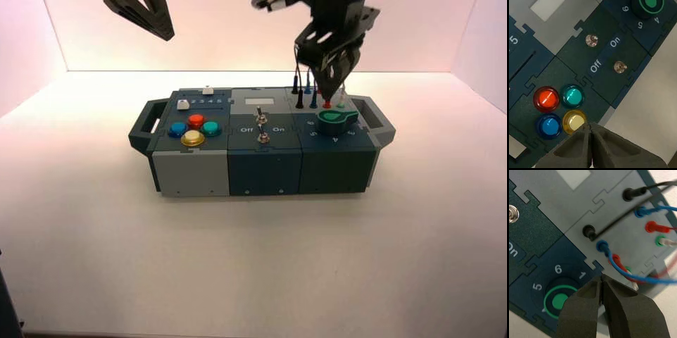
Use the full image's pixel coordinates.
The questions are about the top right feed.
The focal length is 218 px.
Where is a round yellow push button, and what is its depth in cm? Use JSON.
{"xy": [573, 121], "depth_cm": 27.2}
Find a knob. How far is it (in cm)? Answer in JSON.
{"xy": [649, 0], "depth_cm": 30.1}
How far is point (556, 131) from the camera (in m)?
0.263
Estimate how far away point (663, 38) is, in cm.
33.1
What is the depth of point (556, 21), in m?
0.280
